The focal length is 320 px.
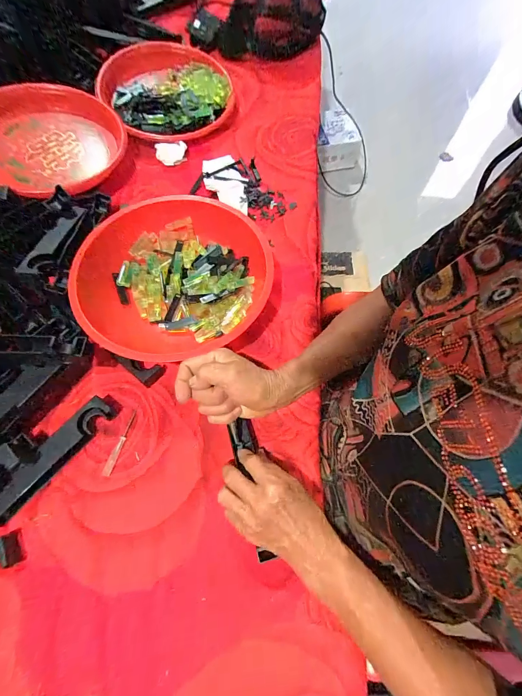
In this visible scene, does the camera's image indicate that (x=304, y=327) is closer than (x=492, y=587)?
No

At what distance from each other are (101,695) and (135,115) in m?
0.83

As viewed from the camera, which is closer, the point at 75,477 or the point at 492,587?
the point at 492,587

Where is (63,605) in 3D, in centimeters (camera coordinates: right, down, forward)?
(-19.7, 25.7, 31.6)

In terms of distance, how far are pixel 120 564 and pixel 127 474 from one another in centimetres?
8.7

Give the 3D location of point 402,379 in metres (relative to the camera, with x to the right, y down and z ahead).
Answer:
(0.114, 0.025, 0.255)

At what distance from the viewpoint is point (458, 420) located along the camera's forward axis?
0.668 ft

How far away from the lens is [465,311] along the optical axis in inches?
8.54

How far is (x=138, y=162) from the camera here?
562 millimetres

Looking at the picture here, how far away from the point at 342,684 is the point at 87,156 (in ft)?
2.64

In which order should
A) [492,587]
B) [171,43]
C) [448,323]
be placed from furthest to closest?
[171,43] → [448,323] → [492,587]

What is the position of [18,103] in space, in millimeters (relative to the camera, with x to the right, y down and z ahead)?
(-436, -440, 569)

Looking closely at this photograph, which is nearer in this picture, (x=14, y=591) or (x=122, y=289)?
(x=14, y=591)

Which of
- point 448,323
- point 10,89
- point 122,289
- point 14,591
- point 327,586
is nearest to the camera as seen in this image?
point 448,323

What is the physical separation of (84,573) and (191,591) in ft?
0.37

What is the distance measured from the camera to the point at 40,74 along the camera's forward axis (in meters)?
0.68

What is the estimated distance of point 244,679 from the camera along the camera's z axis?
0.29m

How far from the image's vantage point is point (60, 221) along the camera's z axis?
0.46 metres

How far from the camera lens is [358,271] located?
2.827 feet

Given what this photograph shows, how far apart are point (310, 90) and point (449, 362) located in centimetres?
73.0

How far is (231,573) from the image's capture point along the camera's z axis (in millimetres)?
324

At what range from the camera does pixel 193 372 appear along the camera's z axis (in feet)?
1.11

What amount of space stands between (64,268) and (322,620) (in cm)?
52.4
